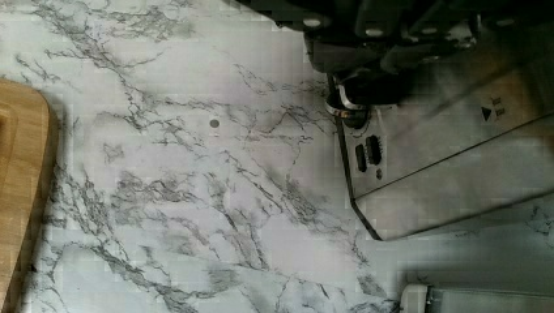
Of the spot at pixel (43, 154) and the spot at pixel (305, 227), the one nearer the lens is the spot at pixel (43, 154).
How much farther the spot at pixel (263, 286) is than the spot at pixel (412, 218) from the camera: 39 millimeters.
The depth of the spot at pixel (237, 178) is 262 millimeters.
Looking through the camera, the spot at pixel (309, 172) is about 275 millimeters away.
